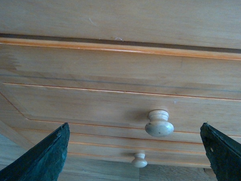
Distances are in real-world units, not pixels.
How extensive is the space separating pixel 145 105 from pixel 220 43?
0.07 m

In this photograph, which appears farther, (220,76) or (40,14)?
(220,76)

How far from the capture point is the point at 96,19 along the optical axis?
8.0cm

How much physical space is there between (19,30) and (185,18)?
88 millimetres

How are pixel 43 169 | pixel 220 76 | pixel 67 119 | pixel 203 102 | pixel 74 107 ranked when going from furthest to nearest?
pixel 67 119 > pixel 74 107 > pixel 203 102 > pixel 220 76 > pixel 43 169

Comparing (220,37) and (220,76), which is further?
(220,76)

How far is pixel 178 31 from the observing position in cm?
8.2

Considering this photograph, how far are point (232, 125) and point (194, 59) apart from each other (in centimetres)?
10.4

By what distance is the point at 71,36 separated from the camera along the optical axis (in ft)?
0.29

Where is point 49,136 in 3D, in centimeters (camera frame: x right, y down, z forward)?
(-3.7, 2.4, 8.3)

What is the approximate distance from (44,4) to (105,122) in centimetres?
12.5

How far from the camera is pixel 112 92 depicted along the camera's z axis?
0.413ft

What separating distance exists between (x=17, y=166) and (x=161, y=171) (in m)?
0.44

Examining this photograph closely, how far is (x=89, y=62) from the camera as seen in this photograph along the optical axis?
10.1cm

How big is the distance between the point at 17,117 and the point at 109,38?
0.16 m

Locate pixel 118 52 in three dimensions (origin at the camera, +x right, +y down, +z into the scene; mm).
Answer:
(-1, -22, 93)

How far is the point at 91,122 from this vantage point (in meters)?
0.18

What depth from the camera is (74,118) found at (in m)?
0.17

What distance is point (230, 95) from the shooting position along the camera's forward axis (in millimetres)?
117

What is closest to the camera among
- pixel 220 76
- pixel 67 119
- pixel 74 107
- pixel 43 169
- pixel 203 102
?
pixel 43 169

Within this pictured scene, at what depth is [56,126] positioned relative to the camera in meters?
0.20

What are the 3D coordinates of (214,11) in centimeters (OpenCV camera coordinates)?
(4.3, -3.6, 7.3)

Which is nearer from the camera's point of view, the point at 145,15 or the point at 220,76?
the point at 145,15
